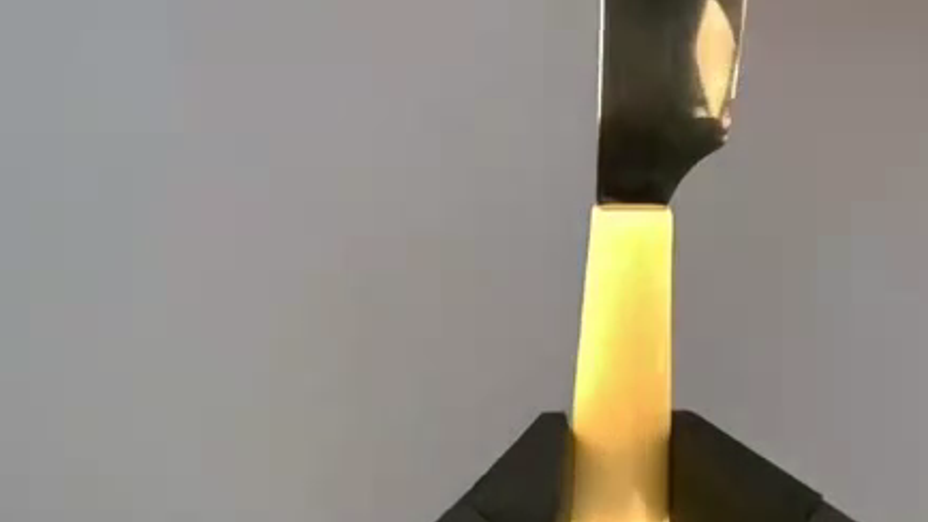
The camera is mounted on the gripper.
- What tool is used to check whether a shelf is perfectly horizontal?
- A spirit level
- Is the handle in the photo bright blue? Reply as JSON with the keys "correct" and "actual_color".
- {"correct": false, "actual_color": "yellow"}
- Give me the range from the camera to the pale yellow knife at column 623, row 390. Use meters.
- 0.098 m
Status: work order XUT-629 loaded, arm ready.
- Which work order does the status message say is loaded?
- The loaded work order is XUT-629.
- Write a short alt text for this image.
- A knife with a shiny blade is held upright by its handle against a plain grey background.
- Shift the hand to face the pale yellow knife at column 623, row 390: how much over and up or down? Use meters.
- Right by 0.000 m, up by 0.012 m
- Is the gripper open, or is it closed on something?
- Closed on a handle
